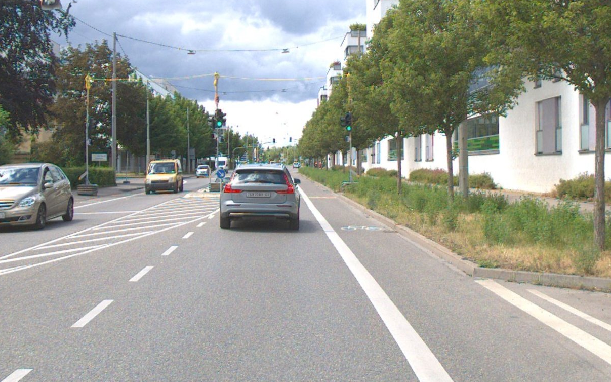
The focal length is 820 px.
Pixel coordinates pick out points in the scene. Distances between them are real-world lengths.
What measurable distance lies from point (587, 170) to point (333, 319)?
24.9 meters

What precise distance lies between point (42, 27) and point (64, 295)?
4450 cm

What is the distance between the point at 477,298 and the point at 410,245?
19.7 ft

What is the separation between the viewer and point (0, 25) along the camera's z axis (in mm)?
49135

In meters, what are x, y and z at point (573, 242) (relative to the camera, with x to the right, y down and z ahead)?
(4.09, 0.75, 12.55)

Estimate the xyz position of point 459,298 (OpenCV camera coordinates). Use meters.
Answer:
(1.79, 1.19, 9.54)

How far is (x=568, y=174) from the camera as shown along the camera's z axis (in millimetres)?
33062

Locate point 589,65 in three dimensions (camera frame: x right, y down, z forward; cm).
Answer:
(392, -165, 1123)

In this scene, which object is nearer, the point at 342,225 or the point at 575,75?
the point at 575,75

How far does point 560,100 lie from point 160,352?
30382 mm

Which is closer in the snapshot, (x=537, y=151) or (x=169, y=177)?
(x=537, y=151)

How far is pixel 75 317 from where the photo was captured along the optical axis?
8.18 meters

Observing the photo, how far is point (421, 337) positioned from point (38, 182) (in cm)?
1583

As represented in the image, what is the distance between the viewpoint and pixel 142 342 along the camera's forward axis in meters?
7.00

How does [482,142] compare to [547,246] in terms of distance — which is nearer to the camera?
[547,246]

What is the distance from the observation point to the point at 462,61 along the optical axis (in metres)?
20.6

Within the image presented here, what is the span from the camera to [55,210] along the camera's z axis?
21074 mm

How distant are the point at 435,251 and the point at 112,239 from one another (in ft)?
21.5

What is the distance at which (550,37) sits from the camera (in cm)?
1082

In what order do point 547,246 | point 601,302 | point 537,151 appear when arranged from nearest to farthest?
point 601,302, point 547,246, point 537,151

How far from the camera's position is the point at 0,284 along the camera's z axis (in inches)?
418

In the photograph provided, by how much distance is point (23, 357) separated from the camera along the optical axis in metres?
6.61

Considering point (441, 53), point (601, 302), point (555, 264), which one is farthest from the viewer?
point (441, 53)
